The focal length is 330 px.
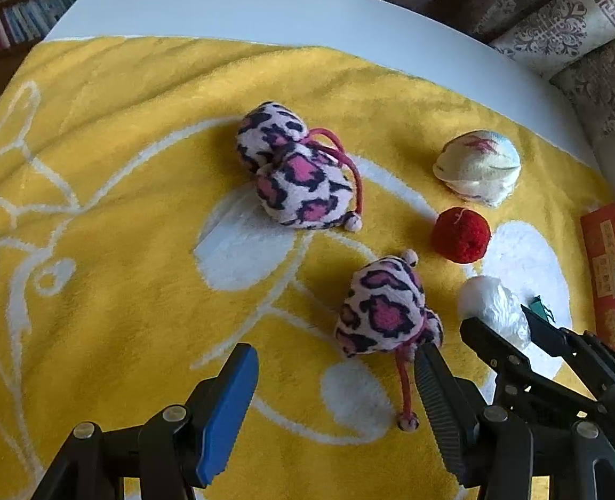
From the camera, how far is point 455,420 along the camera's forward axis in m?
0.072

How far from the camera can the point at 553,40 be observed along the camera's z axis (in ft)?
0.991

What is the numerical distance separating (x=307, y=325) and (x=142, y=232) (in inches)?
4.34

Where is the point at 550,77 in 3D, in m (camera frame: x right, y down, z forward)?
(0.412, -0.311, 0.397)

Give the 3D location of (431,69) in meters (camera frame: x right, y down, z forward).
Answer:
(0.129, -0.197, 0.298)

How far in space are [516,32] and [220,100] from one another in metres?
0.446

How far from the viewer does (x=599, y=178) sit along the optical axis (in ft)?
1.161

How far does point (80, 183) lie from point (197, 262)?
0.097 metres

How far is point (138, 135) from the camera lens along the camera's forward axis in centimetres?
18.7

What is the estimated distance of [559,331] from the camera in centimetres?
17.1

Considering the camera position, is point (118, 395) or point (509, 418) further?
point (118, 395)

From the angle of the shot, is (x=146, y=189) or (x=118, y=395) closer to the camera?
(x=118, y=395)

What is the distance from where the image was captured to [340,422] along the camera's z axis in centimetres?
17.0

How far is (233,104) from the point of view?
21.4 centimetres

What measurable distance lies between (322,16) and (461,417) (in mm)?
360

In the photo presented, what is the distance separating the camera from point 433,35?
332mm

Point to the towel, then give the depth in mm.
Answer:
(91, 208), 168 mm

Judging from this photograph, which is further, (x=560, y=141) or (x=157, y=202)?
(x=560, y=141)
